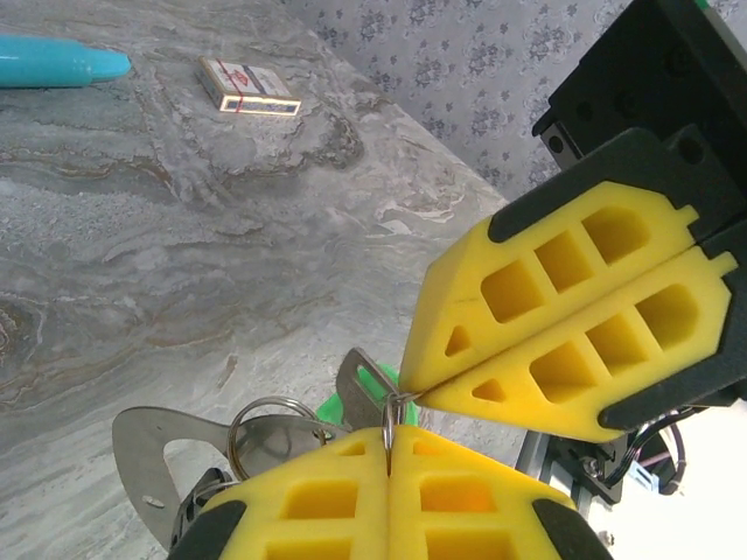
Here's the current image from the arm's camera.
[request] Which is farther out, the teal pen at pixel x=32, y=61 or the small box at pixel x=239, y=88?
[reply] Probably the small box.
